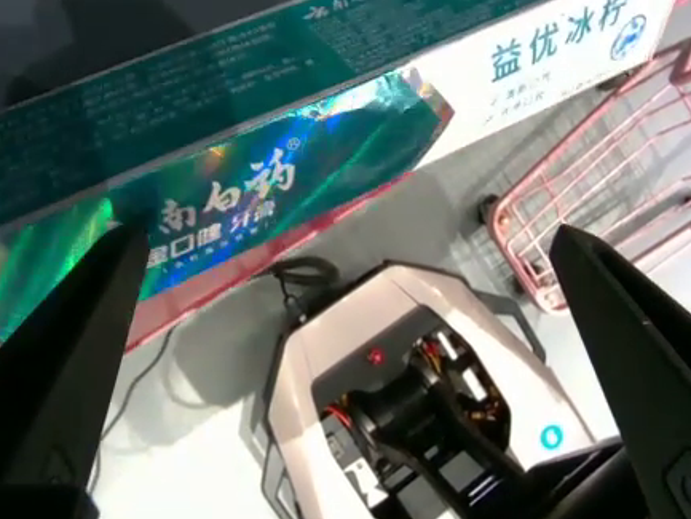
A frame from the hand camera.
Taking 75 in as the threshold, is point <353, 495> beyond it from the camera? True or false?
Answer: false
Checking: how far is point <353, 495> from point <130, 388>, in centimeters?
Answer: 49.8 cm
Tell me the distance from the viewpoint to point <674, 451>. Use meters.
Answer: 0.091 m
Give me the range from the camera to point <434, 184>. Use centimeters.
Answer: 123.0 cm
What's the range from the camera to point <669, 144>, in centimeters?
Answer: 139.3 cm
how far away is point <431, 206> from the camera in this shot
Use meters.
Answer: 1.234 m
